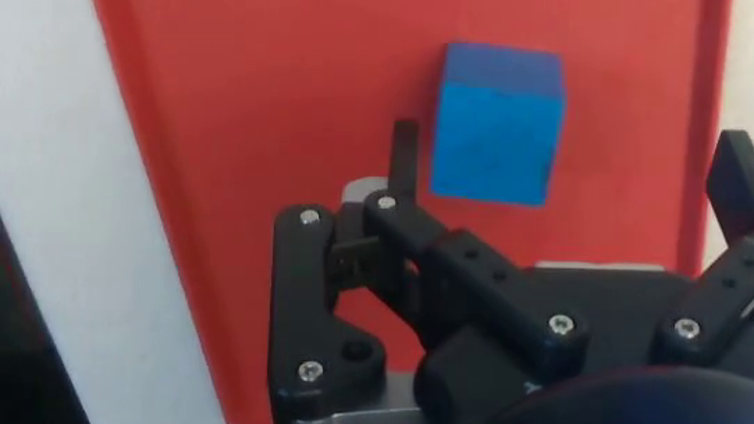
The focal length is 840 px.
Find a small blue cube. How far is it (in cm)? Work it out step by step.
Pixel: (502, 96)
Edges: (438, 117), (559, 131)
Size in pixels = √((559 − 438)² + (131 − 117)²) = 122 px
Actual size ≈ 4.5 cm
Depth = focal length × actual size ÷ size in pixels = 840 × 4.5 ÷ 122 = 31.0 cm
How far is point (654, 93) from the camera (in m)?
0.375
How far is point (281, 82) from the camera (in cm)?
37.9
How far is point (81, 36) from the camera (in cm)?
37.3
